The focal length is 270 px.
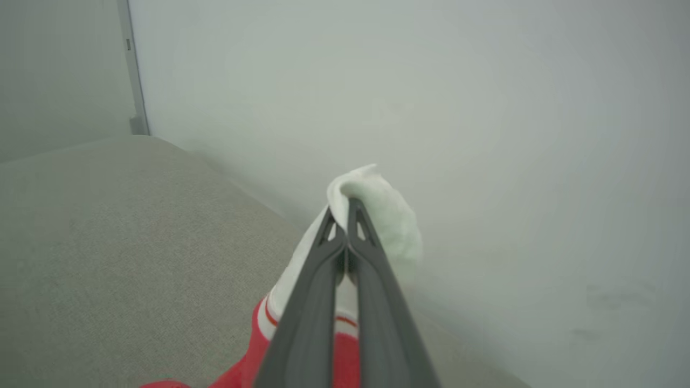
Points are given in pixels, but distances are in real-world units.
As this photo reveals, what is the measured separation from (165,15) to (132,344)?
0.840 m

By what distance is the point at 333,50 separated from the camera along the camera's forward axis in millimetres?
521

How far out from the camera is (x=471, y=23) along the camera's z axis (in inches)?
15.67

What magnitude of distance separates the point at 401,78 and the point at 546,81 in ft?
0.729

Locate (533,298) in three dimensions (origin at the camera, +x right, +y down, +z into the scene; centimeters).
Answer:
(37.3, 21.0, 50.4)

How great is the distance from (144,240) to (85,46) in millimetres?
823

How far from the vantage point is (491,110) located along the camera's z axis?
0.426m

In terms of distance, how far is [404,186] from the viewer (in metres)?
0.552

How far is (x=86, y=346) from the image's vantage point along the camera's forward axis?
0.289 metres

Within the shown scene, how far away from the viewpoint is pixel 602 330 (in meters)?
0.458

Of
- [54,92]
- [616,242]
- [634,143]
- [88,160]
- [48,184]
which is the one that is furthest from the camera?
[54,92]

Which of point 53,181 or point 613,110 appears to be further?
point 53,181

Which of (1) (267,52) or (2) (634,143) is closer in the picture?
(2) (634,143)

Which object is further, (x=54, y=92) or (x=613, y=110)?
(x=54, y=92)

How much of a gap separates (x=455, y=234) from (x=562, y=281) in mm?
200

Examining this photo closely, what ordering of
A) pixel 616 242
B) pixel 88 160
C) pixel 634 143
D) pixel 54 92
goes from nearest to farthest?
pixel 634 143 < pixel 616 242 < pixel 88 160 < pixel 54 92

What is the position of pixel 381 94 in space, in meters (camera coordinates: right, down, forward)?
(0.072, -0.187, 0.505)

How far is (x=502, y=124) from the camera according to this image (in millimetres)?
426

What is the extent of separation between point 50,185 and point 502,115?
83.0 cm

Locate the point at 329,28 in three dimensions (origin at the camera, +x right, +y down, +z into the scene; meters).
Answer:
(-0.029, -0.318, 0.510)

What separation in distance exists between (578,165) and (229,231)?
0.597 metres

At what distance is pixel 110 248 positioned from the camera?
398mm

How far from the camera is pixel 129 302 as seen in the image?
341 mm
